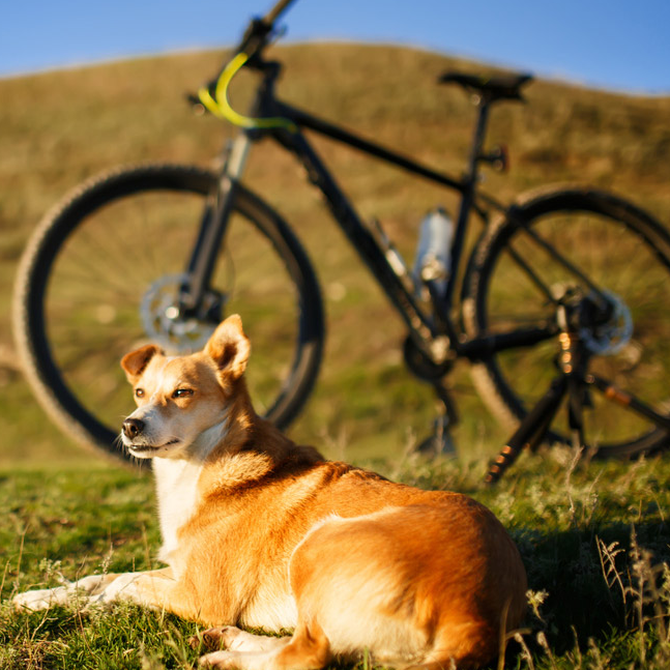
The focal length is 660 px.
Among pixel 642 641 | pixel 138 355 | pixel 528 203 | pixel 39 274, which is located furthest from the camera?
pixel 528 203

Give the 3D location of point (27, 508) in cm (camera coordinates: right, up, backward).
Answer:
(-178, -101, -387)

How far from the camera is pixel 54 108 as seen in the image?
26319mm

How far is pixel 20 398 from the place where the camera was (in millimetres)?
13458

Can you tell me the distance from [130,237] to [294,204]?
15.5 feet

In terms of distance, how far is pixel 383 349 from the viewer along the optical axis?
13.3m

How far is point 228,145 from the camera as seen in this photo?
411 centimetres

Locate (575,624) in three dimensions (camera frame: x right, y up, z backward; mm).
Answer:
(827, -998, -2289)

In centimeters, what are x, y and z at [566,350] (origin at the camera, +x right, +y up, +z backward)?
(128, -9, -365)

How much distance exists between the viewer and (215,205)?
4011 millimetres

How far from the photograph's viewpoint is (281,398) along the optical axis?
4098 mm

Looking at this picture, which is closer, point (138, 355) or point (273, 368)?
point (138, 355)

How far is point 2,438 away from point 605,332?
455 inches

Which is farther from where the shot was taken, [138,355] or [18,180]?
[18,180]

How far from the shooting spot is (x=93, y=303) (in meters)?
15.5

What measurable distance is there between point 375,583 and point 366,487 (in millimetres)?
487

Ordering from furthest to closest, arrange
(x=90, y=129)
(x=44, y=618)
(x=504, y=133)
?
1. (x=90, y=129)
2. (x=504, y=133)
3. (x=44, y=618)

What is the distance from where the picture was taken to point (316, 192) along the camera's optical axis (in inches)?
169

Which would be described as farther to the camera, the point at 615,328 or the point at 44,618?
the point at 615,328

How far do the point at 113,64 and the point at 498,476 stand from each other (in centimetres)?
3036

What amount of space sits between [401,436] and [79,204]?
234 inches

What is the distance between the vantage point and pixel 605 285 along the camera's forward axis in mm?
4975

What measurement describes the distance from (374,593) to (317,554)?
0.27 m
